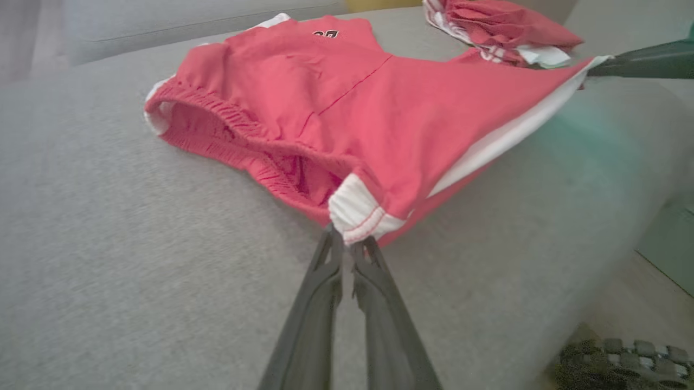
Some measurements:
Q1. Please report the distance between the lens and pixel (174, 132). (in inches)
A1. 7

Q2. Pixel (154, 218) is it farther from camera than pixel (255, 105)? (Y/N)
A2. N

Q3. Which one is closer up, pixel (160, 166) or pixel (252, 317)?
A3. pixel (252, 317)

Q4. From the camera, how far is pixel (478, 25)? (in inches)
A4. 13

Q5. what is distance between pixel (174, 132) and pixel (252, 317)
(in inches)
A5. 6

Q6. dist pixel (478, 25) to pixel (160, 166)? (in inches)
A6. 15

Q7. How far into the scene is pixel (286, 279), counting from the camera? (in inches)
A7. 6

